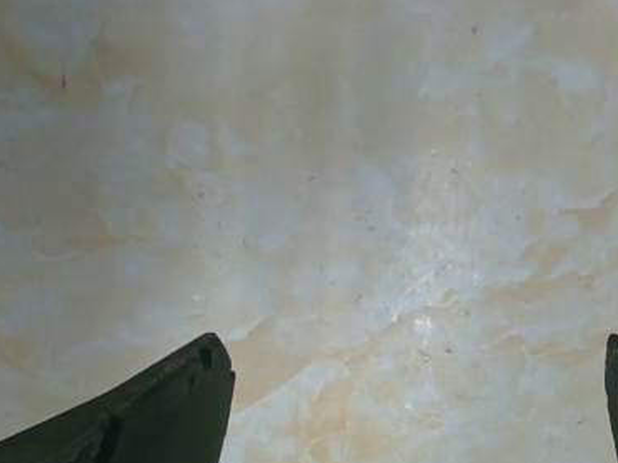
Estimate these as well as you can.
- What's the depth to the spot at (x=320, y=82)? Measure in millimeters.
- 248 millimeters
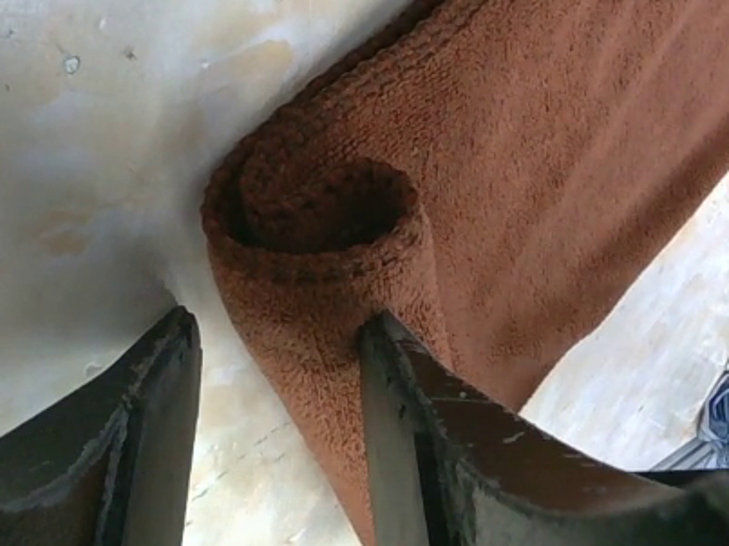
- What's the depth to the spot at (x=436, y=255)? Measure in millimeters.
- 184 millimeters
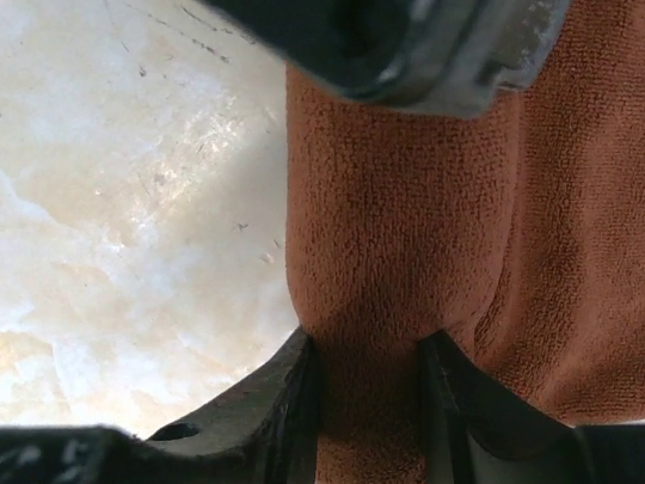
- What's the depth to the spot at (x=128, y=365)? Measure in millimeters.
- 168 millimeters
